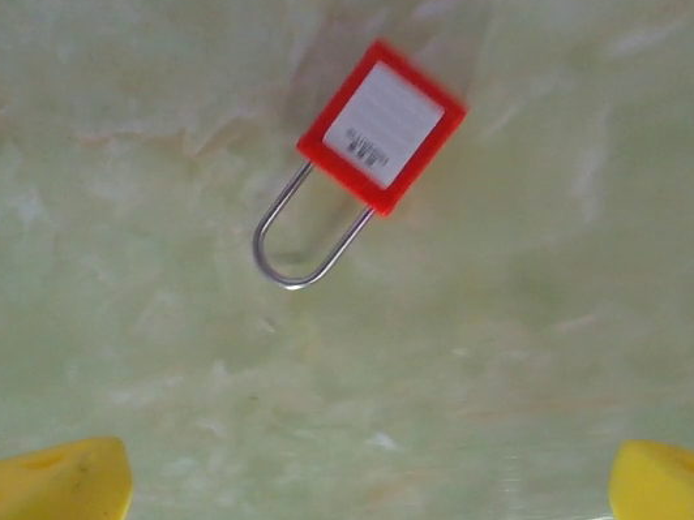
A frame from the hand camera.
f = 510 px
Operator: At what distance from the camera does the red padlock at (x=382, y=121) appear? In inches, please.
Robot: Its depth is about 6.6 in.
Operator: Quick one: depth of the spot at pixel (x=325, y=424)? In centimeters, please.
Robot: Approximately 19.8 cm.
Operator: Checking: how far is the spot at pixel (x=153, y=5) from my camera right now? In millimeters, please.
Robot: The camera is 190 mm from the spot at pixel (x=153, y=5).
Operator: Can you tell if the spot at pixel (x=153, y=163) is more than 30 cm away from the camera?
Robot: No.
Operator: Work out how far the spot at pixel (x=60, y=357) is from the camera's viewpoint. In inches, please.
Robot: The spot at pixel (x=60, y=357) sits about 8.0 in away.
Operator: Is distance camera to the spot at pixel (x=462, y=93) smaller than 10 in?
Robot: Yes.
